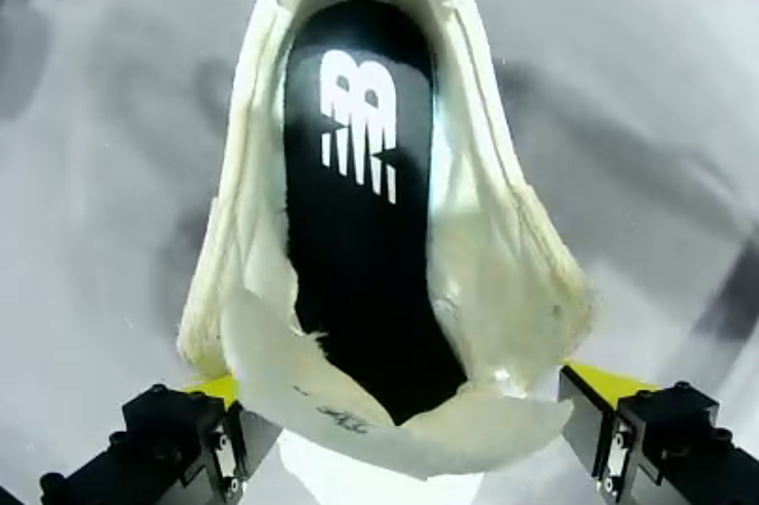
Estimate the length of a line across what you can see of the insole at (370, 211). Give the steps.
Actual size ≈ 5.5 cm
Edge pixels: (289, 220), (425, 206)
Apparent size = √((425 − 289)² + (220 − 206)²) = 137 px
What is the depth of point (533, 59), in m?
0.20
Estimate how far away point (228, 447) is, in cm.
7.3
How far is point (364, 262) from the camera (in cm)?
15.8
